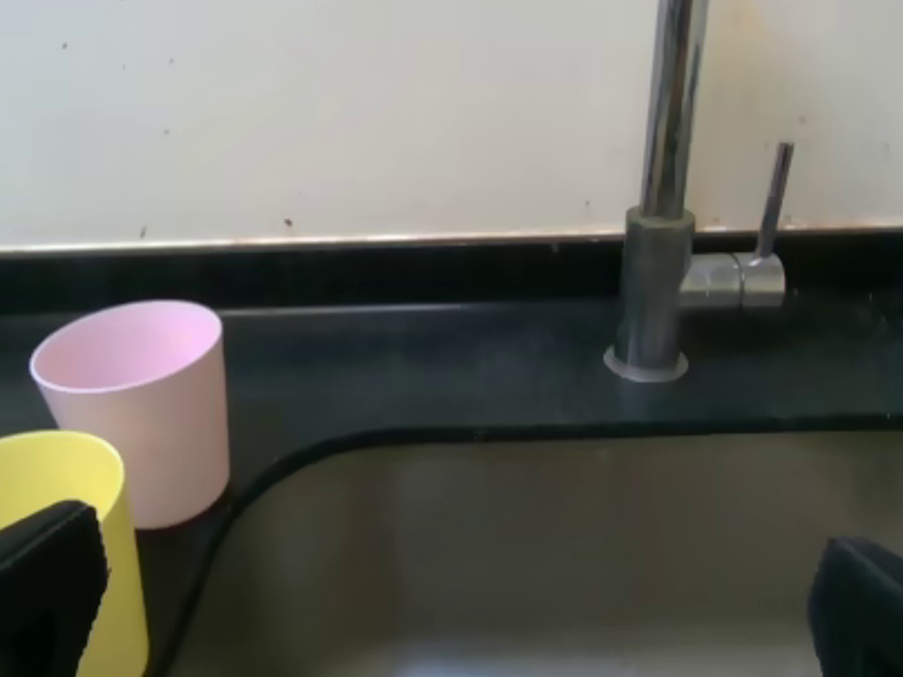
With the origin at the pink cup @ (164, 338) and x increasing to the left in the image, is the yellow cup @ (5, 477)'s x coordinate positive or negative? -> positive
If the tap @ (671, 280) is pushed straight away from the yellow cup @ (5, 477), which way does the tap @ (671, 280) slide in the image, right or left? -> right
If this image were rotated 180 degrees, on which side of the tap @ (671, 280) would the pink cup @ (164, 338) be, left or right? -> right
